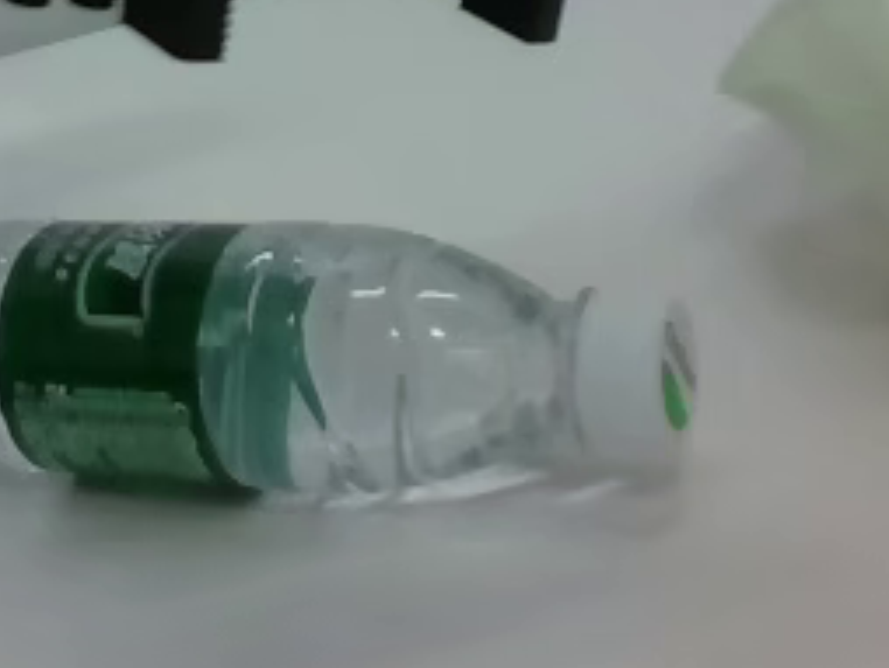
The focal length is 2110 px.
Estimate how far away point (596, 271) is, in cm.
56.3
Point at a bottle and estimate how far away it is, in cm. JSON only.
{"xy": [309, 361], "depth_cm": 44.7}
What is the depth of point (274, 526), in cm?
46.4
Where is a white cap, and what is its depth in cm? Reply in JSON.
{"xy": [635, 386], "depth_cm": 42.3}
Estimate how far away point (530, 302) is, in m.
0.45
